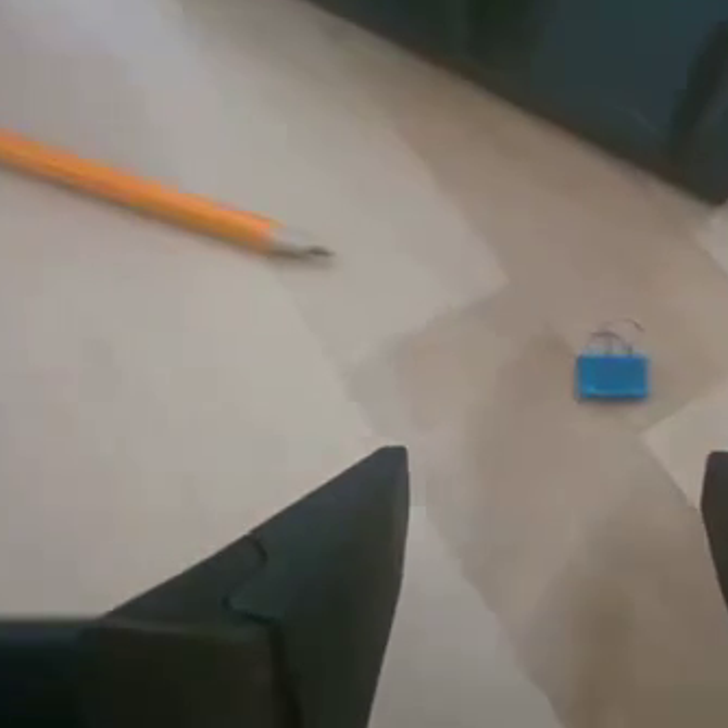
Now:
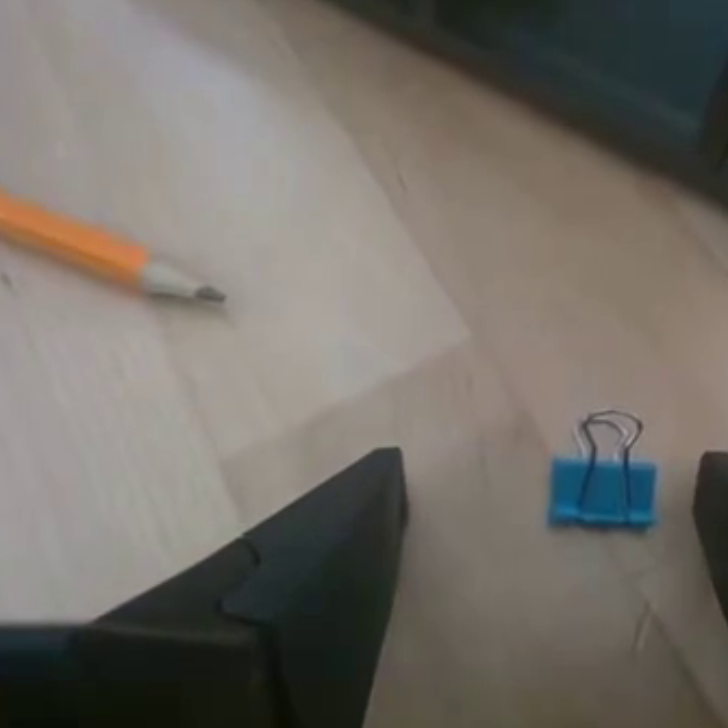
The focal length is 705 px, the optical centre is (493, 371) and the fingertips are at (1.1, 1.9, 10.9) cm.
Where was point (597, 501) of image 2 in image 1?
[609, 381]
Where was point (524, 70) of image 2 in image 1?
[531, 91]
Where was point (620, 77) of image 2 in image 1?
[603, 96]
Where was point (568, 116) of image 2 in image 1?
[564, 123]
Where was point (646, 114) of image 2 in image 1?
[623, 122]
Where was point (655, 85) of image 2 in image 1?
[628, 102]
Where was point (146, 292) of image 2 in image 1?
[268, 249]
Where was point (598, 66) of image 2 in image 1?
[586, 88]
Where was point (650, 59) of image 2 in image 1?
[624, 84]
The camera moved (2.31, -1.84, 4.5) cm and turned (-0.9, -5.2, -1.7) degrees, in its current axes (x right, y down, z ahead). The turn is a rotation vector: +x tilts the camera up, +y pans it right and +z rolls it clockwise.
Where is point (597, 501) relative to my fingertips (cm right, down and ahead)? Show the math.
In image 1: (609, 381)
Lens distortion: small
Without the rotation = (609, 381) rotated by (0.9, 5.2, 1.7) degrees = (676, 374)
Disparity in y = 374 - 501 = -127 px
Pixels from centre = 374 - 371 = 3 px
Depth = (focal length * move down - pixels from centre * move ahead) / disparity = (705 * (-1.84) - 3 * 4.5) / (-127) = (-1297.2 - 13.5) / (-127) = -1310.7 / (-127) = 10.3 cm
Right of the camera = (x - centre x) * depth / focal length = (597 - 493) * 10.3 / 705 = 1.5 cm
Down from the camera = (y - centre y) * depth / focal length = (501 - 371) * 10.3 / 705 = 1.9 cm
Offset = (right, down, depth) - fingertips = (1.5, 1.9, 10.3) - (1.1, 1.9, 10.9) = (0.4, 0.0, -0.6) cm
Between the fingers? yes
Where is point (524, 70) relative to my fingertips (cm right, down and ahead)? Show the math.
In image 1: (531, 91)
Lens distortion: small
Without the rotation = (531, 91) rotated by (0.9, 5.2, 1.7) degrees = (605, 78)
Disparity in x = 605 - 524 = 81 px
Pixels from centre = 605 - 493 = 112 px
Depth = (focal length * move right - pixels from centre * move ahead) / disparity = (705 * 2.31 - 112 * 4.5) / 81 = (1628.55 - 504) / 81 = 1124.55 / 81 = 13.9 cm
Right of the camera = (x - centre x) * depth / focal length = (524 - 493) * 13.9 / 705 = 0.6 cm
Down from the camera = (y - centre y) * depth / focal length = (70 - 371) * 13.9 / 705 = -5.9 cm
Offset = (right, down, depth) - fingertips = (0.6, -5.9, 13.9) - (1.1, 1.9, 10.9) = (-0.5, -7.8, 3.0) cm
Between the fingers? no
